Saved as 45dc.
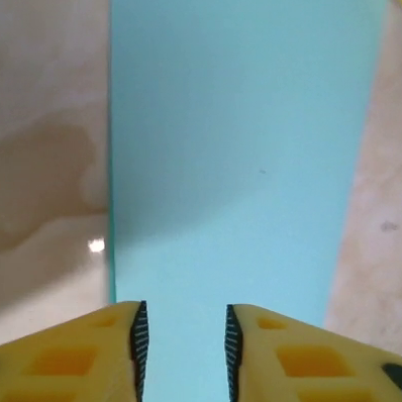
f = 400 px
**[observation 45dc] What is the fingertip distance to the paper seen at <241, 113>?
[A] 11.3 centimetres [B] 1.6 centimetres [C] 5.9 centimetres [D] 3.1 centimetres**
[C] 5.9 centimetres

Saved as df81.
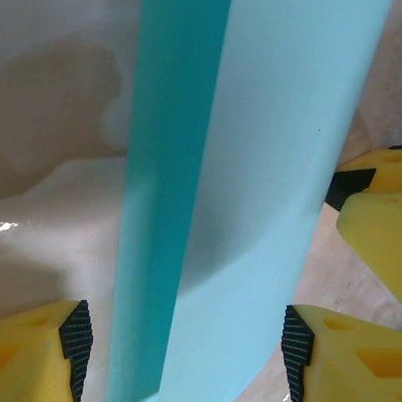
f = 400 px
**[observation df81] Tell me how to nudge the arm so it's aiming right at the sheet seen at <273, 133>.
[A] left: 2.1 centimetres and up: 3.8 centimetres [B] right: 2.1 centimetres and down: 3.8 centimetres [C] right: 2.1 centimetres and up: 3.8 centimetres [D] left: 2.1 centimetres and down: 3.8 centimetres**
[C] right: 2.1 centimetres and up: 3.8 centimetres

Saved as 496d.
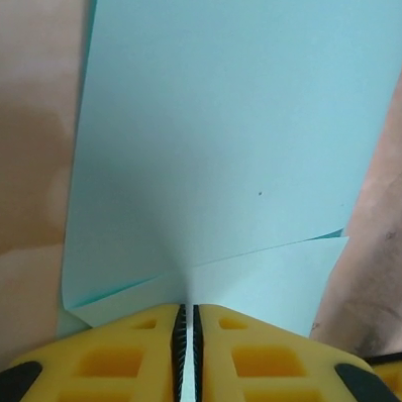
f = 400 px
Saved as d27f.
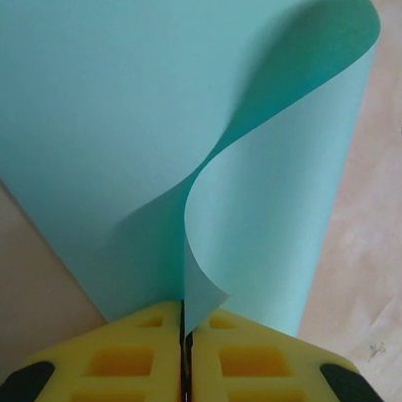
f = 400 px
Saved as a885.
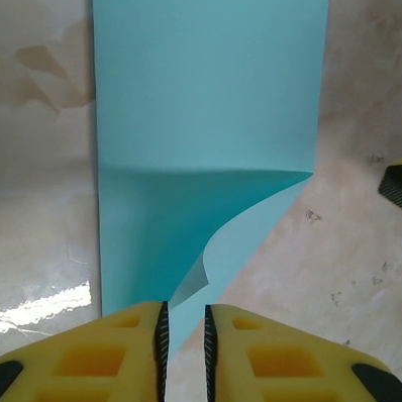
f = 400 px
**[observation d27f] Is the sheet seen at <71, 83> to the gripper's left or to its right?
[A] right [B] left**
[B] left

